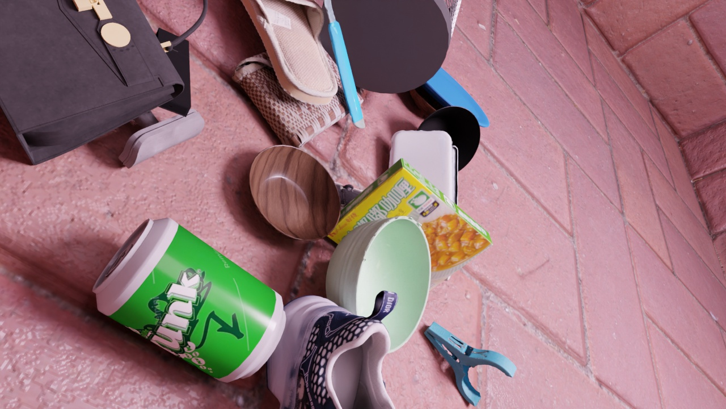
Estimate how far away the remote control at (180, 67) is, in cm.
53.1
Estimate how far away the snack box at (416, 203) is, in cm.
64.5
